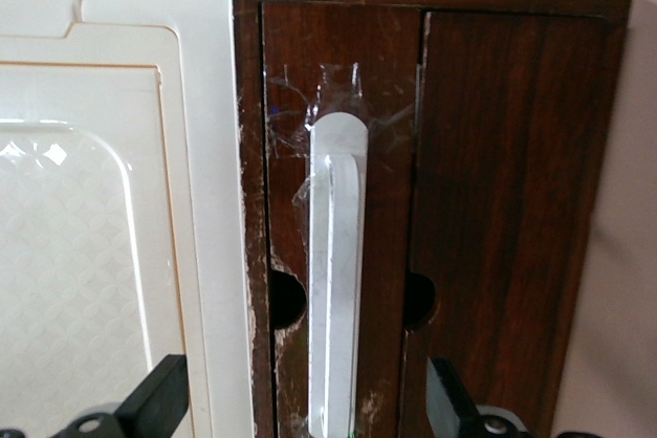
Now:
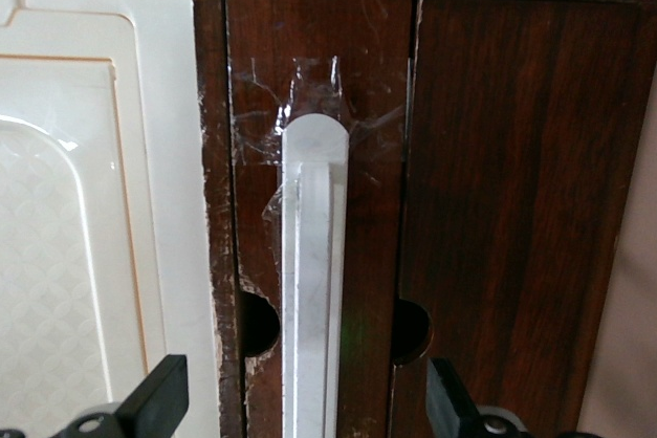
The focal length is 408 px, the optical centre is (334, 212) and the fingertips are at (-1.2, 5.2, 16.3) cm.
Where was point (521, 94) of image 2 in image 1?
[511, 94]
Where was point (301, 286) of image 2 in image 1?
[334, 259]
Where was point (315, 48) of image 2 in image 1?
[339, 56]
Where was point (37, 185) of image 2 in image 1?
[86, 180]
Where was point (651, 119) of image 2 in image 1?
[617, 114]
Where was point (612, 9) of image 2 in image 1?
[584, 23]
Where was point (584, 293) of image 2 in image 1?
[566, 264]
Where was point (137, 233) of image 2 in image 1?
[178, 220]
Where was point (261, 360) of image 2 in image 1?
[289, 332]
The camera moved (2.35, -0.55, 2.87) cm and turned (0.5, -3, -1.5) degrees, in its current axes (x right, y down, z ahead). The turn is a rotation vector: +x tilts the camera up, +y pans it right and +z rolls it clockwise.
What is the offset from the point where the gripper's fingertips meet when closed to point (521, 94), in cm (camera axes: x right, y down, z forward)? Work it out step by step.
In image 1: (511, 94)
Lens distortion: small
Without the rotation = (511, 94) rotated by (-0.5, 3, 1.5) degrees = (540, 100)
Parallax in x = 540 - 521 = 19 px
Pixels from centre = 540 - 334 = 206 px
Depth = (focal length * move right - pixels from centre * move ahead) / parallax = (408 * 2.35 - 206 * 2.87) / 19 = (958.8 - 591.22) / 19 = 367.58 / 19 = 19.3 cm
Right of the camera = (x - centre x) * depth / focal length = (521 - 334) * 19.3 / 408 = 8.8 cm
Down from the camera = (y - centre y) * depth / focal length = (94 - 212) * 19.3 / 408 = -5.6 cm
From the fingertips = (right, down, depth) - fingertips = (8.8, -5.6, 19.3) - (-1.2, 5.2, 16.3) = (10.0, -10.8, 3.0) cm
Between the fingers? no
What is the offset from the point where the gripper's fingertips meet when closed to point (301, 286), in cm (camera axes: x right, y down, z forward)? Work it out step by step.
In image 1: (334, 259)
Lens distortion: small
Without the rotation = (334, 259) rotated by (-0.5, 3, 1.5) degrees = (354, 263)
Parallax in x = 354 - 301 = 53 px
Pixels from centre = 354 - 334 = 20 px
Depth = (focal length * move right - pixels from centre * move ahead) / parallax = (408 * 2.35 - 20 * 2.87) / 53 = (958.8 - 57.4) / 53 = 901.4 / 53 = 17.0 cm
Right of the camera = (x - centre x) * depth / focal length = (301 - 334) * 17.0 / 408 = -1.4 cm
Down from the camera = (y - centre y) * depth / focal length = (286 - 212) * 17.0 / 408 = 3.1 cm
From the fingertips = (right, down, depth) - fingertips = (-1.4, 3.1, 17.0) - (-1.2, 5.2, 16.3) = (-0.2, -2.1, 0.7) cm
Between the fingers? no
